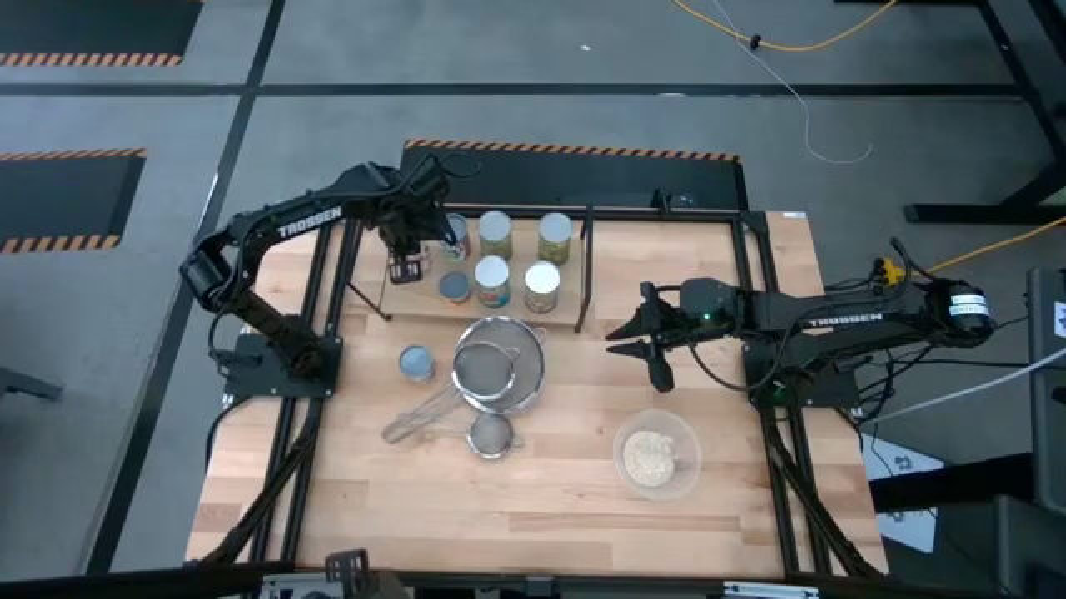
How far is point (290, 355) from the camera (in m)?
0.905
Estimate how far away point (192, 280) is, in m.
0.682
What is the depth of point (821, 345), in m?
0.874
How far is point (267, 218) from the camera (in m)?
0.692
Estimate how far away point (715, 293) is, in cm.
75.9
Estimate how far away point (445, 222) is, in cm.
93.1
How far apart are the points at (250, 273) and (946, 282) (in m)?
0.936
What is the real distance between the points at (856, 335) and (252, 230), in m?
0.888
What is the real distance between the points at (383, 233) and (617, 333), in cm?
42.8
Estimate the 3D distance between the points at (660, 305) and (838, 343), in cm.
30.0
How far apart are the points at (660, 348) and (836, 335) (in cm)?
28.6
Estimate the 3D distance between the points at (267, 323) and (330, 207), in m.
0.232
